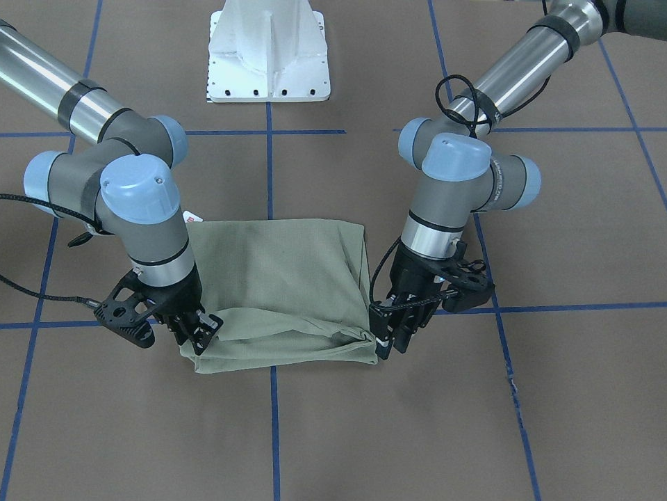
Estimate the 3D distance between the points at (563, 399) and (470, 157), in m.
0.48
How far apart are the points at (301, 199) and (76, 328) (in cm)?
46.2
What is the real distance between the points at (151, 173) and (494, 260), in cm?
65.3
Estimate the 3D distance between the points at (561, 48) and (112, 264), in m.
0.82
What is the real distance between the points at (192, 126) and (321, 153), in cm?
27.8
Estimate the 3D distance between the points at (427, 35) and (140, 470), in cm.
108.2
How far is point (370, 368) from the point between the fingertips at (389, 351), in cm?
7.7
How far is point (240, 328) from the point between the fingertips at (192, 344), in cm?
7.8
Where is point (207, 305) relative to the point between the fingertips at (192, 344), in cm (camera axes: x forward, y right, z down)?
7.1, 0.9, -5.4
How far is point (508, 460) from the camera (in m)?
0.75
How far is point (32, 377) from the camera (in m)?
0.78
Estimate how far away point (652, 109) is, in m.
1.07
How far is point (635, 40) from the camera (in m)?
1.16
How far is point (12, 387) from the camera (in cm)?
76.3
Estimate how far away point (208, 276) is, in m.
0.84
